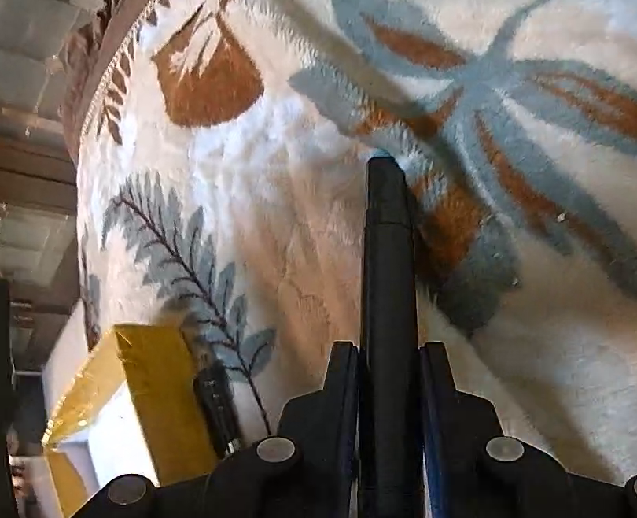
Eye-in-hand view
### I want to know how far point column 630, row 297 is from the camera. In centimeters, please.
Estimated at 10.7 cm.

### Is the point @ column 388, row 399 farther from the camera than point column 366, row 130? Return a boolean.
false

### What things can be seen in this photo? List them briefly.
Patterned blanket, yellow box, slim black object, black gripper

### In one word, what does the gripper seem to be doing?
Grasping

### I need to know: is point column 376, row 342 over 30 cm from the camera? Return a boolean.
false

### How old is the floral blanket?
Can't tell from the photo

### How far apart are the point @ column 388, row 399 and the box @ column 139, row 391 in real space, point to point (centimeters)?
Estimated: 15.4 cm.

